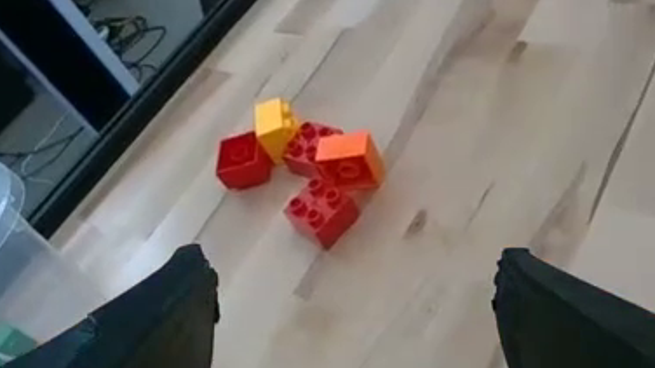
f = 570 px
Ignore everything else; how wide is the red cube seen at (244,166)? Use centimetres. 3.8
